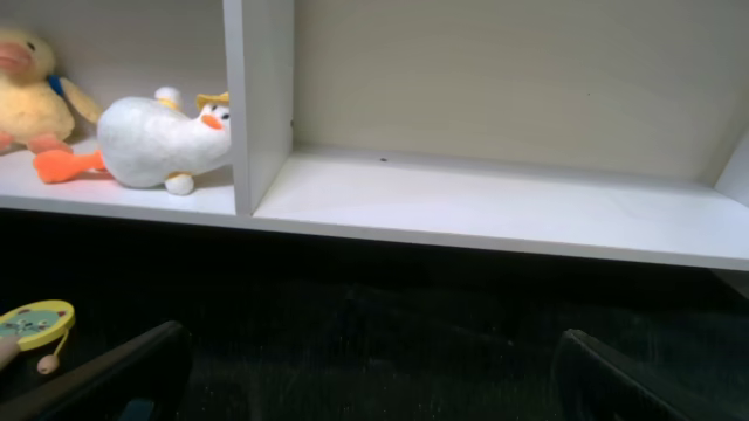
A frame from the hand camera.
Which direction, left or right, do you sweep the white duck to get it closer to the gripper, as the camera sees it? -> right
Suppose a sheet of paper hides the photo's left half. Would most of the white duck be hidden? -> yes
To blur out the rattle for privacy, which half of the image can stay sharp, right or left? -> right
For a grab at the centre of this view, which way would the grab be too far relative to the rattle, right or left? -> right
